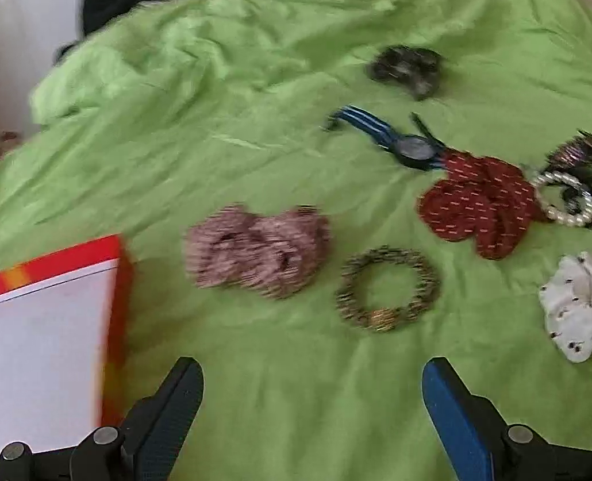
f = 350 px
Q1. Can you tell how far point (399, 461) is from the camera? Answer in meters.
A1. 0.129 m.

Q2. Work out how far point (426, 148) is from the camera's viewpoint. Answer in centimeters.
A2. 30.8 cm.

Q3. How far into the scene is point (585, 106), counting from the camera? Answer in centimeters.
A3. 34.7 cm.

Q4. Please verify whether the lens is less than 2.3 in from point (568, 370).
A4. No.

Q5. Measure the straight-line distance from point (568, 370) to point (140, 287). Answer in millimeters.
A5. 284 mm.

